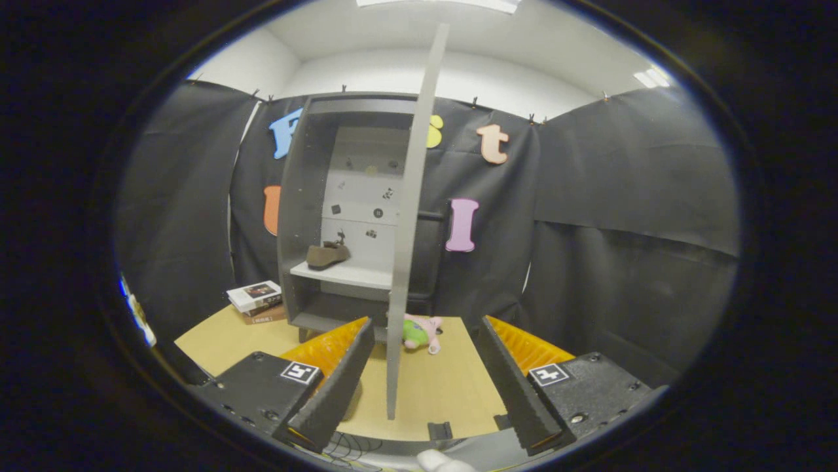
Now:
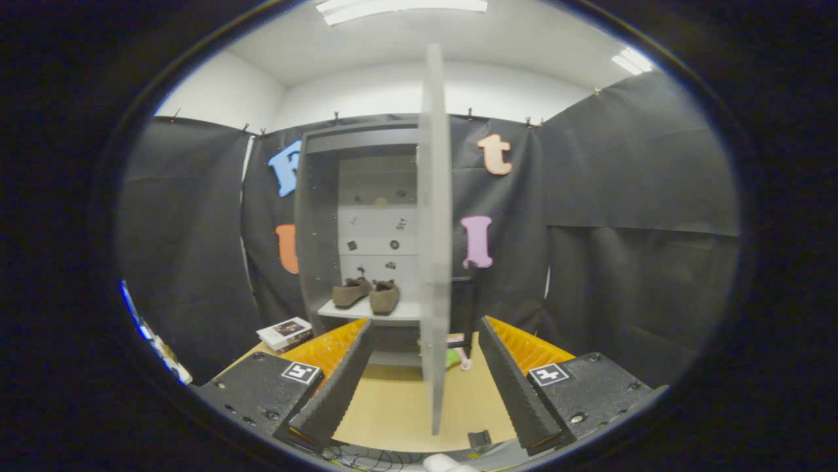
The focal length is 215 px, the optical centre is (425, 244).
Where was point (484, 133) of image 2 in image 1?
[485, 122]
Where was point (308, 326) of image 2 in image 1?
[279, 290]
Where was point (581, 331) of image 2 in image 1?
[555, 329]
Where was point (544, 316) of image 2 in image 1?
[519, 311]
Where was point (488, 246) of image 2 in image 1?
[471, 231]
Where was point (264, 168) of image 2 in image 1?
[265, 131]
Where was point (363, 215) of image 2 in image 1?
[351, 181]
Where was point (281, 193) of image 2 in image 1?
[276, 155]
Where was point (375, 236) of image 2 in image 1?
[360, 203]
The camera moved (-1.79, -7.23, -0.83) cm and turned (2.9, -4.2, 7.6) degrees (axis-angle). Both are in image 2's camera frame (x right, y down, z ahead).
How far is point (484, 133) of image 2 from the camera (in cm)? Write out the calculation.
Same point in image 1: (485, 122)
Lens distortion: too large to triangulate
Depth: about 102.7 cm
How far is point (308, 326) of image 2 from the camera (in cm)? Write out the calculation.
Same point in image 1: (279, 290)
Lens distortion: too large to triangulate
Depth: about 78.1 cm
